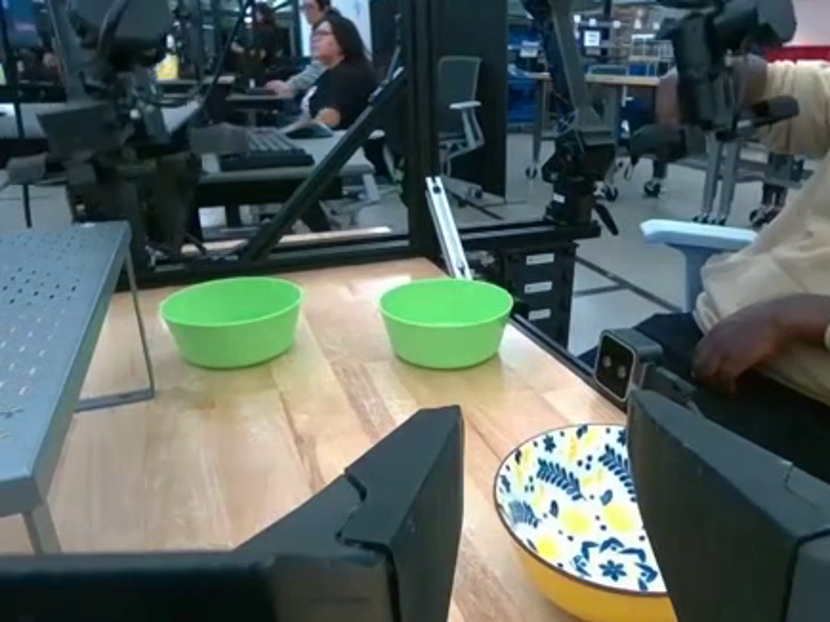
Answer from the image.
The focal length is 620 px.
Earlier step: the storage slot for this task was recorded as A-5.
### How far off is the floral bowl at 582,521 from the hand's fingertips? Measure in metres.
Approximately 0.25 m

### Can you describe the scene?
A robot gripper reaches over a wooden tabletop that holds several bowls and a grey perforated metal stand. Behind it is a busy workspace with robot arms, desks and chairs. A few people are seated or working around the area.

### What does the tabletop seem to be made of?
The tabletop seems to be made of light-coloured wood.

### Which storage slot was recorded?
The recorded storage slot was A-5.

